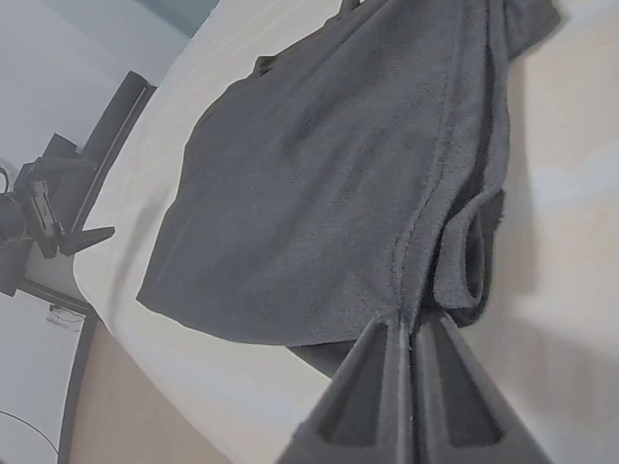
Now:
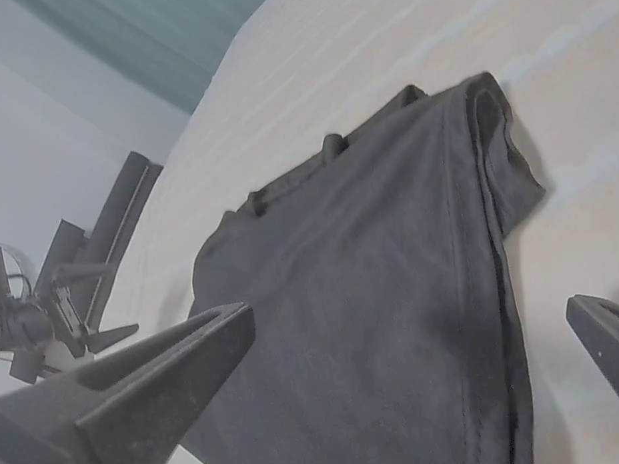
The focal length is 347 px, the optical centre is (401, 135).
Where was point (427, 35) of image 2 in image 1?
out of view
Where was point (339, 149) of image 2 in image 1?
[354, 6]
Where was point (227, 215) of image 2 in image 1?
[231, 86]
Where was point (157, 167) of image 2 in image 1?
[152, 87]
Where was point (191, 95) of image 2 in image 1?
[195, 18]
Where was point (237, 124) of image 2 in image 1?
[245, 24]
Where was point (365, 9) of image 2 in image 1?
out of view
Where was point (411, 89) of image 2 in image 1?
out of view
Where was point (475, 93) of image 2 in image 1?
out of view
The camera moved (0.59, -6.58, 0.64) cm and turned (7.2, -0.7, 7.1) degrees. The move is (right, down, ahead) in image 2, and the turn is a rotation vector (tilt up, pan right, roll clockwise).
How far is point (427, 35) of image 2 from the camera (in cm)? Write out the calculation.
Same point in image 1: out of view, so can't triangulate
Estimated depth ≈ 26.9 cm
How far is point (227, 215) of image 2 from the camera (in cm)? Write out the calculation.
Same point in image 1: (231, 86)
Lens distortion: too large to triangulate
Estimated depth ≈ 32.7 cm
